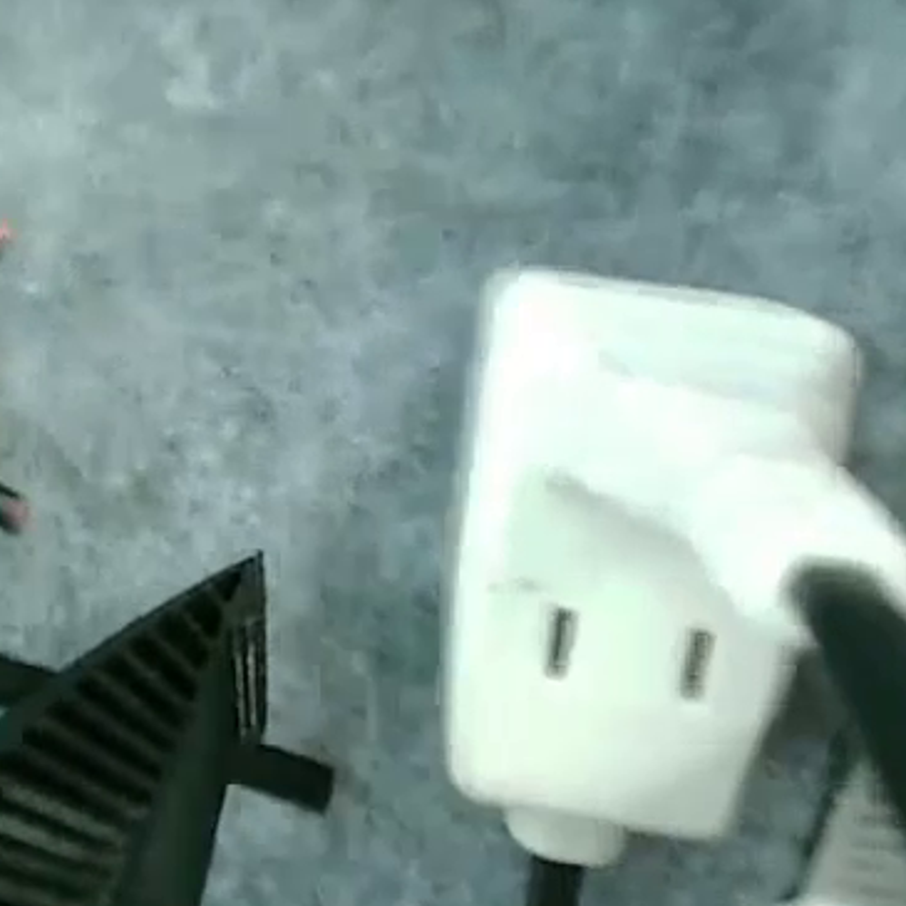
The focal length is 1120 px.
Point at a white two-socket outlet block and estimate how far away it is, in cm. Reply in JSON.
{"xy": [609, 688], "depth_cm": 10.3}
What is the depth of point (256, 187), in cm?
11.6
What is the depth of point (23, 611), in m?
0.130
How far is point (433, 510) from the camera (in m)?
0.119
